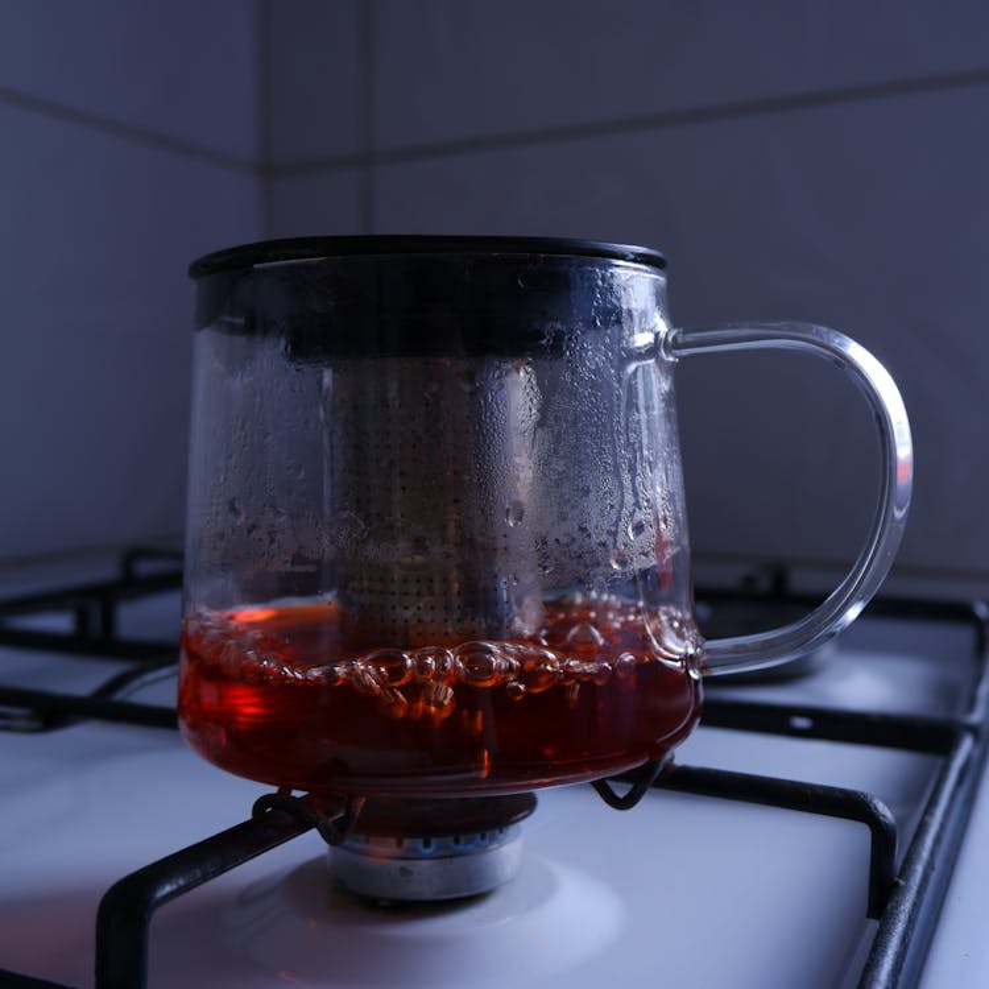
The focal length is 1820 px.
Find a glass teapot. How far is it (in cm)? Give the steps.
Location: (459, 516)
Edges: (190, 542), (907, 468)
Span in pixels = √((907 - 190)² + (542 - 468)²) = 721 px
Physical span ≈ 16.8 cm
Depth = focal length × physical span / span in pixels = 1820 × 16.8 / 721 = 42.4 cm
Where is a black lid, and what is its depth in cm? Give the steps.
Location: (414, 245)
Edges: (193, 261), (659, 253)
Span in pixels = √((659 - 193)² + (261 - 253)²) = 466 px
Physical span ≈ 10.6 cm
Depth = focal length × physical span / span in pixels = 1820 × 10.6 / 466 = 41.4 cm
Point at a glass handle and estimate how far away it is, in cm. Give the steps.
Location: (888, 495)
Edges: (819, 645), (822, 326)
Span in pixels = √((822 - 819)² + (645 - 326)²) = 319 px
Physical span ≈ 7.6 cm
Depth = focal length × physical span / span in pixels = 1820 × 7.6 / 319 = 43.4 cm
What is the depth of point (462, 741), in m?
0.402
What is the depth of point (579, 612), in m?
0.440
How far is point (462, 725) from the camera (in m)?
0.403
